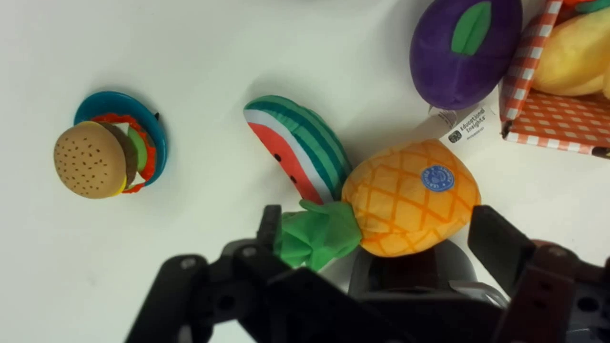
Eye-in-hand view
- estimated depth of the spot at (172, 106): 332 mm
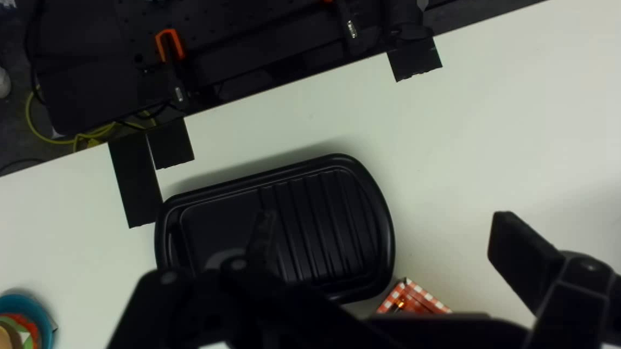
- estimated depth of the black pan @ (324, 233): 447 mm
